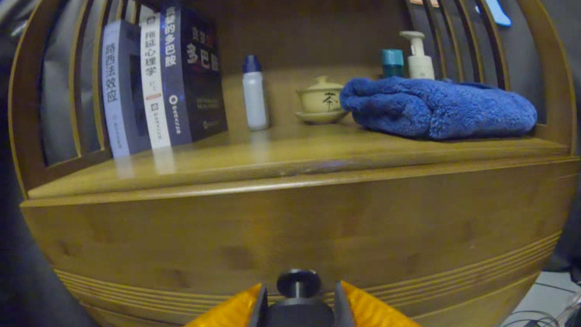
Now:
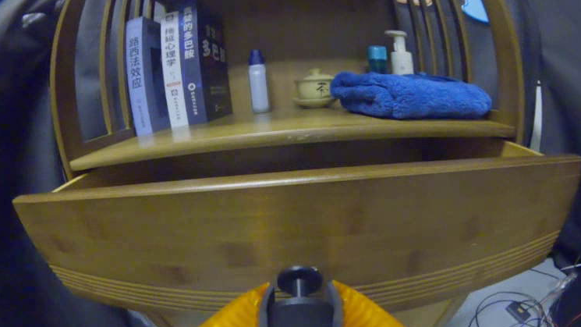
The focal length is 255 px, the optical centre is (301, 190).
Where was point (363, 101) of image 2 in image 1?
[386, 115]
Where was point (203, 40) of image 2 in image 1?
[187, 44]
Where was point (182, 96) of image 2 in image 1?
[162, 111]
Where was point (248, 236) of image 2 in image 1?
moved
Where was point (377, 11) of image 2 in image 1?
[389, 10]
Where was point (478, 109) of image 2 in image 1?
[527, 124]
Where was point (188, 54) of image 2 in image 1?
[169, 60]
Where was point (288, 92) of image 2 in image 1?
[289, 105]
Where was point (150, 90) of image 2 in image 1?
[128, 104]
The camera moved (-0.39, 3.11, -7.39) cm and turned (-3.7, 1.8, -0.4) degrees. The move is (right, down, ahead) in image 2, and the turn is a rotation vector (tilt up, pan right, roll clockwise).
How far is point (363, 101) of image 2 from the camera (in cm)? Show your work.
In image 1: (386, 115)
Lens distortion: too large to triangulate
Depth ≈ 27.9 cm
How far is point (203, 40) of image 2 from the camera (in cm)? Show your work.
In image 1: (187, 44)
Lens distortion: too large to triangulate
Depth ≈ 33.1 cm
